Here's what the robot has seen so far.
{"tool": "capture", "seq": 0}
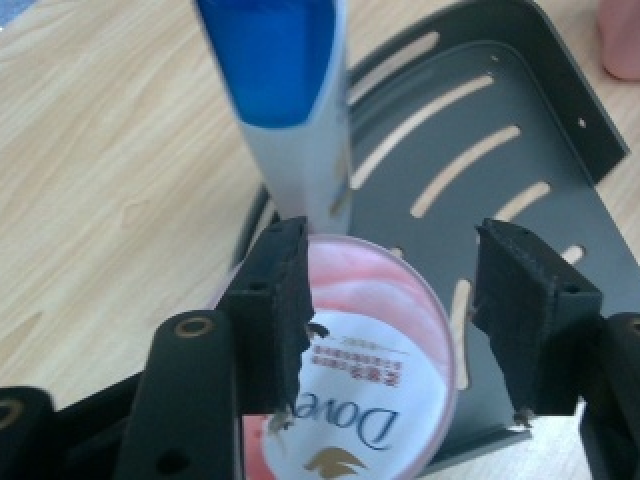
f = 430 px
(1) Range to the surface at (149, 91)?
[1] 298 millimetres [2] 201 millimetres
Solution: 1
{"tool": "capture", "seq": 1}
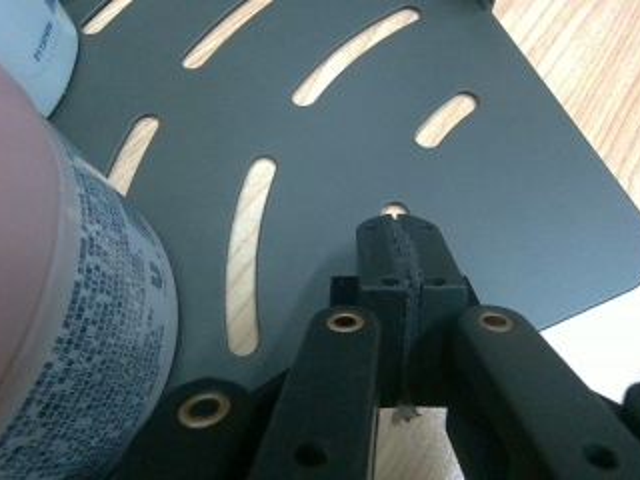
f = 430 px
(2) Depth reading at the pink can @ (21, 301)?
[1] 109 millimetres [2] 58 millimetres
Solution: 2
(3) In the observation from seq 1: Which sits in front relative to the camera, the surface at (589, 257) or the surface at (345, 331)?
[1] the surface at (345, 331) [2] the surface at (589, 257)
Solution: 1
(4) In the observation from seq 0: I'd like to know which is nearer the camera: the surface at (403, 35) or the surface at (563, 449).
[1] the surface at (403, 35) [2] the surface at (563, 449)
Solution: 2
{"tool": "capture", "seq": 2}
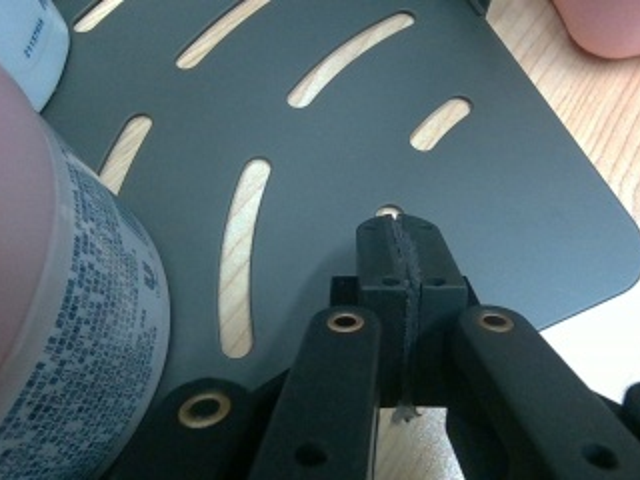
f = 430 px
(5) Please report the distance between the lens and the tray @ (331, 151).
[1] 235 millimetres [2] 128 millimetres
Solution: 2
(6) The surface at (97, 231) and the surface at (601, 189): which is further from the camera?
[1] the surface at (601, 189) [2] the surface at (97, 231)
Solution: 1
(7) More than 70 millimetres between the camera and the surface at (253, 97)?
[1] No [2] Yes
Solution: 2
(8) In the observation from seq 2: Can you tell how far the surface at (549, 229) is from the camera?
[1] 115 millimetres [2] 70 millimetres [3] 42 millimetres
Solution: 1
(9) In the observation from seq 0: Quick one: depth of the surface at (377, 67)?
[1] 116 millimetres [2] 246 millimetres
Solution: 2
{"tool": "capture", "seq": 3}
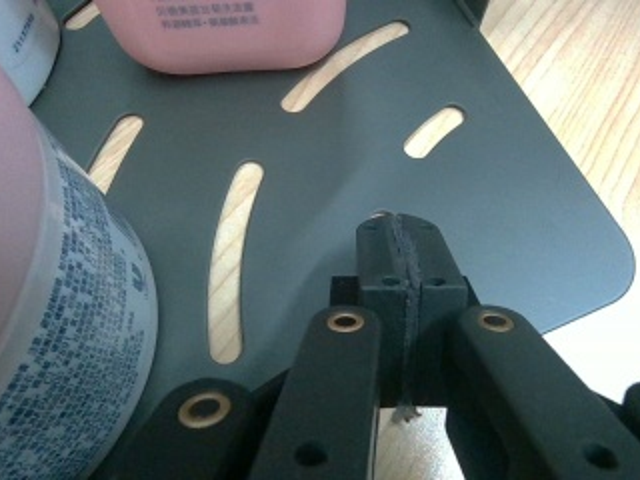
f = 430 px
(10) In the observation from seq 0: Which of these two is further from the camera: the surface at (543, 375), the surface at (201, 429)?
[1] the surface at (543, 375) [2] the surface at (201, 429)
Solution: 1
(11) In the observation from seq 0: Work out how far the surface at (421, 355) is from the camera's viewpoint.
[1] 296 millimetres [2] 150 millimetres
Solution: 2
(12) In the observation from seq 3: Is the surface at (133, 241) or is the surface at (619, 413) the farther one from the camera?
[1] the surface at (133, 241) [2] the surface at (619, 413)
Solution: 1
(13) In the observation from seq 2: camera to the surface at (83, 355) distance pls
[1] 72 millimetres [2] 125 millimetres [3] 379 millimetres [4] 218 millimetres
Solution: 1
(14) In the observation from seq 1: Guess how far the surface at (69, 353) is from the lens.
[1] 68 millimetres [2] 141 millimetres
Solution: 1
